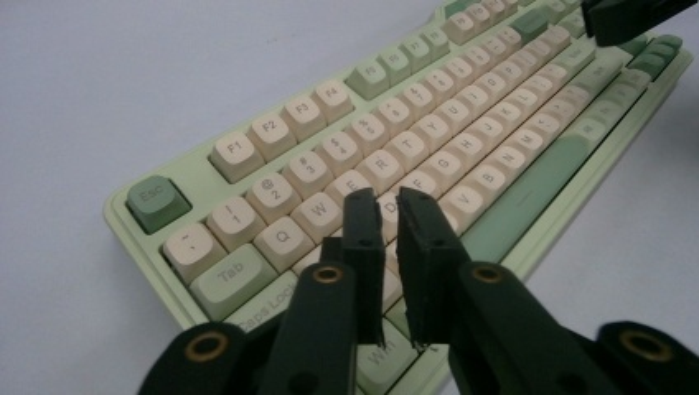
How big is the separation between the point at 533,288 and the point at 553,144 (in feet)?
0.260

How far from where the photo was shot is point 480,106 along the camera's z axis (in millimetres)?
197

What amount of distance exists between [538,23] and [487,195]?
0.159 metres

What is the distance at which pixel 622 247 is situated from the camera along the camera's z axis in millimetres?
185

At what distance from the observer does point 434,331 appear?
77 millimetres

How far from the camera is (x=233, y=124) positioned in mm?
217

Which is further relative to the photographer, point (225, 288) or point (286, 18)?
point (286, 18)

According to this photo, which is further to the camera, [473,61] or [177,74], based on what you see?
[177,74]

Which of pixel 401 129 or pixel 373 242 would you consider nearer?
pixel 373 242

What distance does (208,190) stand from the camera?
154mm

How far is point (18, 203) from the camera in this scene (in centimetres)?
17.7

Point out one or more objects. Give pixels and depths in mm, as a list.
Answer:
- keyboard (460, 124): 189 mm

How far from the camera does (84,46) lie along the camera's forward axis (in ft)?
0.822

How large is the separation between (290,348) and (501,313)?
35 millimetres

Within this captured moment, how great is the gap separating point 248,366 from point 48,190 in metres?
0.186

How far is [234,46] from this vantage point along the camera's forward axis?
0.859ft

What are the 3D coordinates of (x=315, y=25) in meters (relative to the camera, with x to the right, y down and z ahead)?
(-0.027, -0.138, 0.285)

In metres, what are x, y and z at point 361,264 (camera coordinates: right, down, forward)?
(0.002, 0.014, 0.075)
